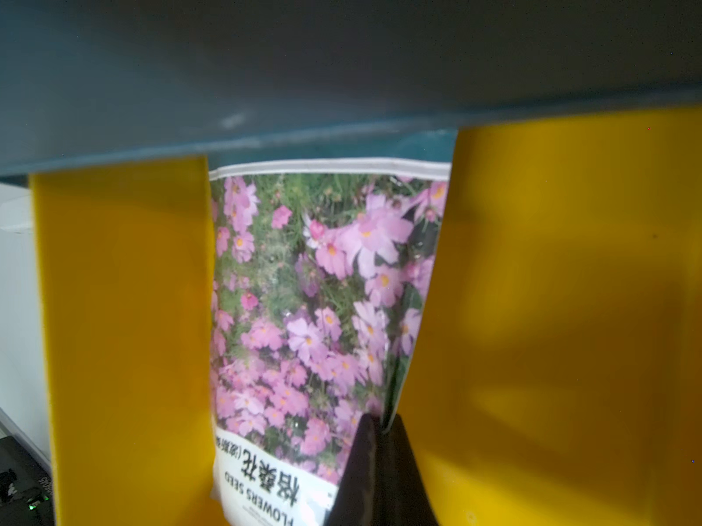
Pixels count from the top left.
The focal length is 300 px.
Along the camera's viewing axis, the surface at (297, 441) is 4.4 inches out.
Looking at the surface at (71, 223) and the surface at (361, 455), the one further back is the surface at (71, 223).
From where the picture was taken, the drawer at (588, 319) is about 3.2 inches away.
